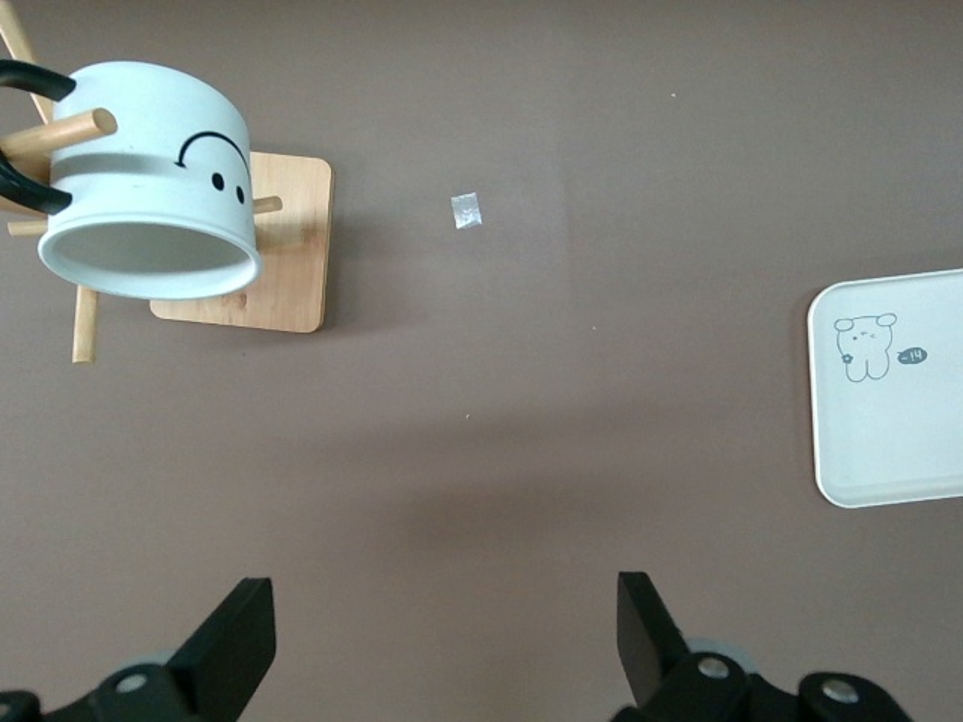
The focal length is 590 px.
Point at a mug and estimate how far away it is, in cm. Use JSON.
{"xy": [148, 202], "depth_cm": 25.1}
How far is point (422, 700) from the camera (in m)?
0.589
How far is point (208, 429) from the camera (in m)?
0.561
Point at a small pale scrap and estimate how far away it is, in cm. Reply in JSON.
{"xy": [467, 211], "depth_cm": 54.1}
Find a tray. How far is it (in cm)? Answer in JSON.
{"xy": [884, 334], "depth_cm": 55.1}
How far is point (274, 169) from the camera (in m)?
0.527
